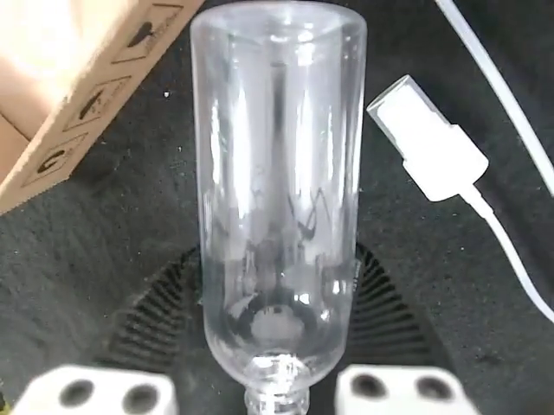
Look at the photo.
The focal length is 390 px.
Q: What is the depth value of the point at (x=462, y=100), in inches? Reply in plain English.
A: From where the picture was taken, the point at (x=462, y=100) is about 5.5 inches away.
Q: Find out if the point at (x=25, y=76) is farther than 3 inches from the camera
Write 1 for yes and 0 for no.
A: 1
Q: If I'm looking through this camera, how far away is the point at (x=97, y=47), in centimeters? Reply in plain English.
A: The point at (x=97, y=47) lies at roughly 10.7 centimeters from the camera.
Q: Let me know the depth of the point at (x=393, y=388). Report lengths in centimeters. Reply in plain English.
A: From where the picture was taken, the point at (x=393, y=388) is about 7.5 centimeters away.
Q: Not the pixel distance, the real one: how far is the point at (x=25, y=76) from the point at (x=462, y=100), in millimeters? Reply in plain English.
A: The actual distance between the point at (x=25, y=76) and the point at (x=462, y=100) is close to 181 millimeters.
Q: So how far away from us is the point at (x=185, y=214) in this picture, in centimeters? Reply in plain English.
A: In camera coordinates, the point at (x=185, y=214) has a depth of 18.7 centimeters.
